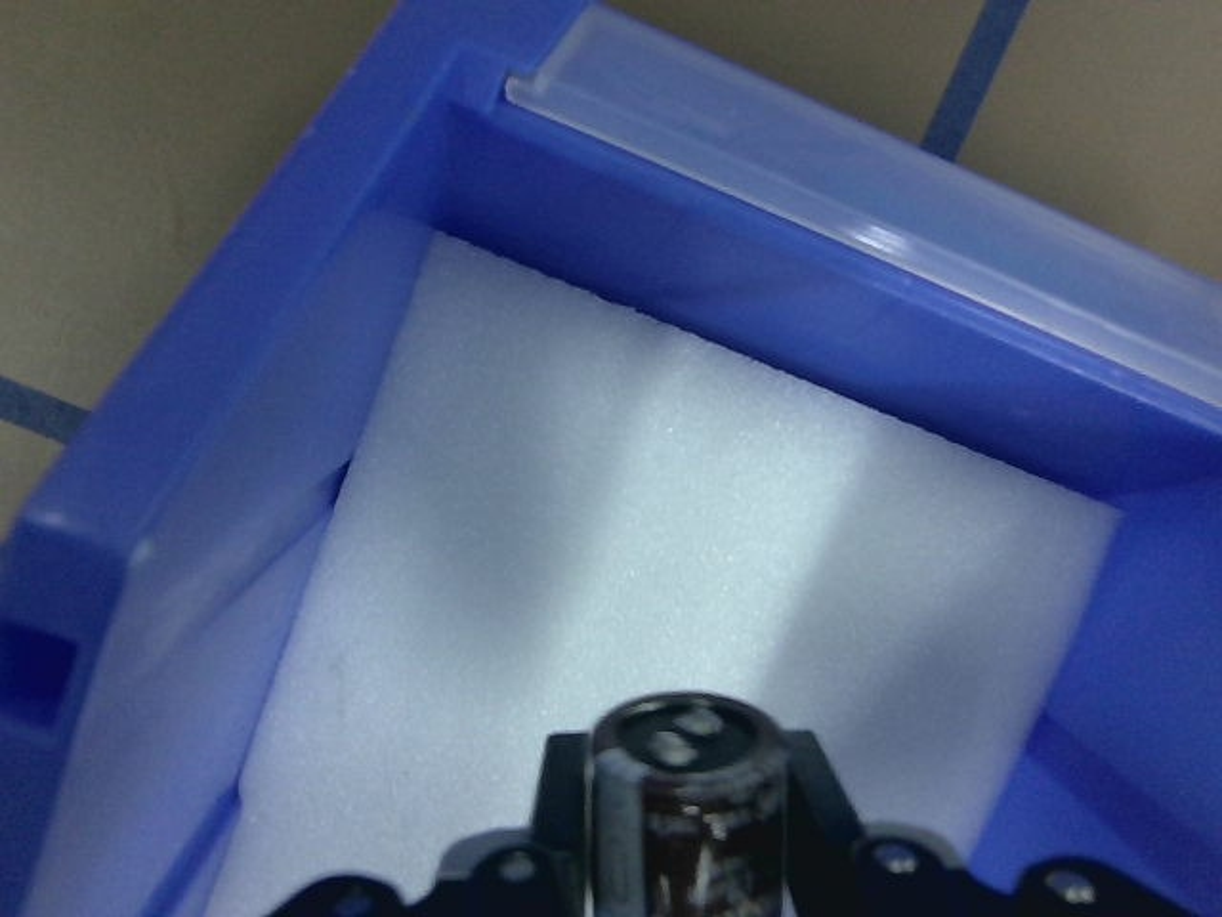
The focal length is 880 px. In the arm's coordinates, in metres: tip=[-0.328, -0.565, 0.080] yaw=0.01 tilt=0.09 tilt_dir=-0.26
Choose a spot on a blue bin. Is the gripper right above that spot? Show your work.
Blue bin: pixel (289, 383)
Where the gripper would land: (640, 658)
Gap right in the image: about -0.063 m
Gap up in the image: about 0.075 m
Image right, in the arm's axes = (cos(yaw), sin(yaw)) = (cos(0.01), sin(0.01)) = (1.000, 0.010)
Image up, in the arm's axes = (-sin(yaw), cos(yaw)) = (-0.010, 1.000)
Move = gap right * image right + gap up * image up = -0.063 * (1.000, 0.010) + 0.075 * (-0.010, 1.000) = (-0.064, 0.074) m
Goal = tip + move = (-0.328, -0.565) + (-0.064, 0.074) = (-0.392, -0.491) m
Length of the move = sqrt((-0.064)^2 + 0.074^2) = 0.098 m
Lined up (within 0.02 m)? 0.098 >= 0.02, so no
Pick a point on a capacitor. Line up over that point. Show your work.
Capacitor: pixel (688, 812)
Where the gripper would land: (640, 658)
Gap right in the image: about -0.005 m, after correcting for the viewing angle (in raw pixels, the point is right of the landing spot)
Gap up in the image: about 0.016 m, after correcting for the viewing angle (in raw pixels, the point is below the landing spot)
Image right, in the arm's axes = (cos(yaw), sin(yaw)) = (cos(0.01), sin(0.01)) = (1.000, 0.010)
Image up, in the arm's axes = (-sin(yaw), cos(yaw)) = (-0.010, 1.000)
Move = gap right * image right + gap up * image up = -0.005 * (1.000, 0.010) + 0.016 * (-0.010, 1.000) = (-0.005, 0.016) m
Goal = tip + move = (-0.328, -0.565) + (-0.005, 0.016) = (-0.333, -0.549) m
Length of the move = sqrt((-0.005)^2 + 0.016^2) = 0.017 m
Lined up before the move (within 0.02 m)? 0.017 < 0.02, so yes
